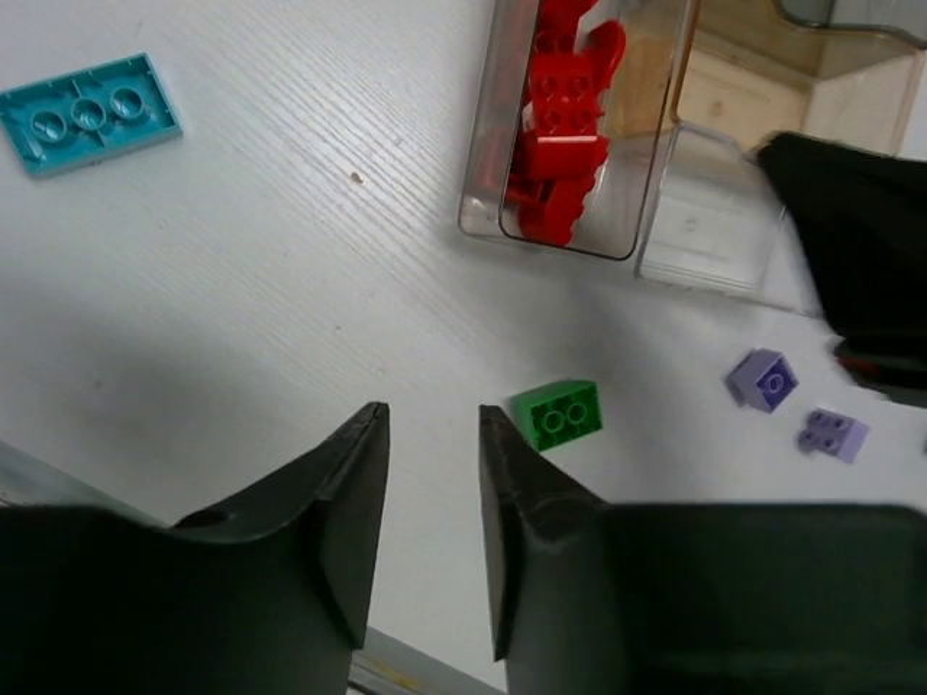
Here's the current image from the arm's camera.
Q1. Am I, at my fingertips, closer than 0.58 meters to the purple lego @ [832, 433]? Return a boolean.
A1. true

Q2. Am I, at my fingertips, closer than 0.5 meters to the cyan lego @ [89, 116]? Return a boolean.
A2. true

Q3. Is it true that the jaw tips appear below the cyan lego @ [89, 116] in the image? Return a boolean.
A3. true

